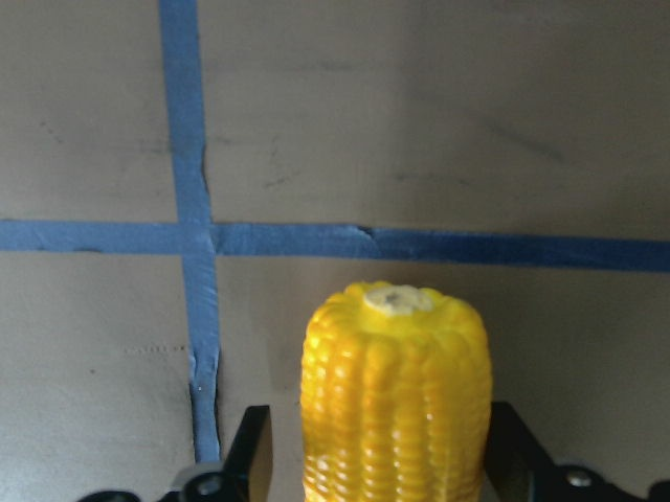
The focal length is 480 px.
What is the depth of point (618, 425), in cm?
16.6
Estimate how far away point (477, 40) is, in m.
0.127
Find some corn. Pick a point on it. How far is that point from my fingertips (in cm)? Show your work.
Where the fingertips would meet: pixel (375, 426), depth ~ 16.0 cm
Corn: pixel (396, 382), depth ~ 11.1 cm
Ahead = object depth - fingertip depth = 11.1 - 16.0 = -4.9 cm
Right of the fingertips ~ 0.1 cm
Down from the fingertips ~ -2.8 cm
Total distance = sqrt(ahead**2 + right**2 + down**2) = sqrt((-4.9)**2 + 0.1**2 + (-2.8)**2) = 5.6 cm
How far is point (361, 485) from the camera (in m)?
0.117
